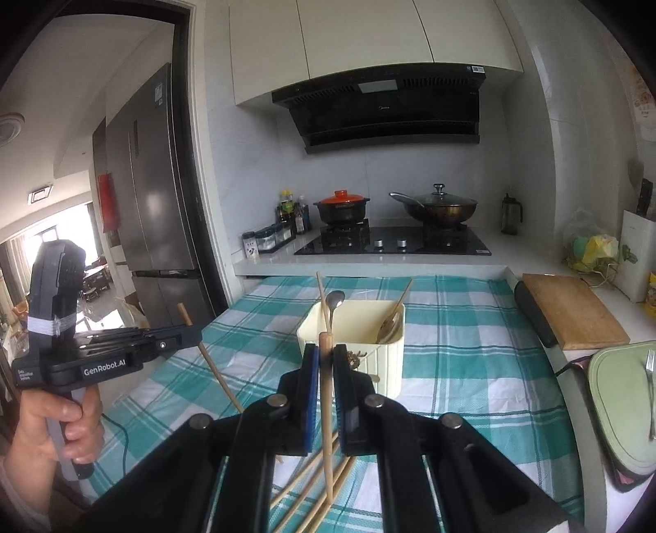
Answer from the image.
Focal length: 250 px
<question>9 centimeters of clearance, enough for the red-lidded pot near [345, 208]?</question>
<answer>No.</answer>
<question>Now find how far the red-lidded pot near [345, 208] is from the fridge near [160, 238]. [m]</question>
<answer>That's roughly 0.904 meters.</answer>
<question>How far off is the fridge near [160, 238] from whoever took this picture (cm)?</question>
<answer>That's 104.9 centimeters.</answer>
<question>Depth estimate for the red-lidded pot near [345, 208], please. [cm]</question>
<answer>99.4 centimeters, roughly.</answer>
